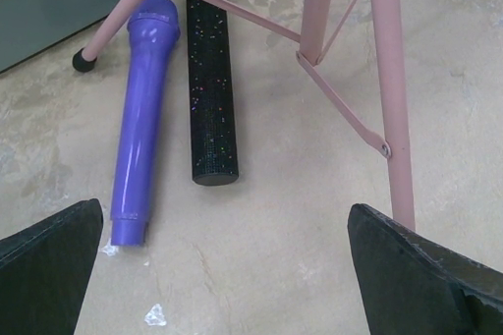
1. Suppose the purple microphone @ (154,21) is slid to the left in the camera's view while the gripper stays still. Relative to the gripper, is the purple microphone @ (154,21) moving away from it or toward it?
Away from it.
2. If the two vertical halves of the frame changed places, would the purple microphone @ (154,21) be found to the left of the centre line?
No.
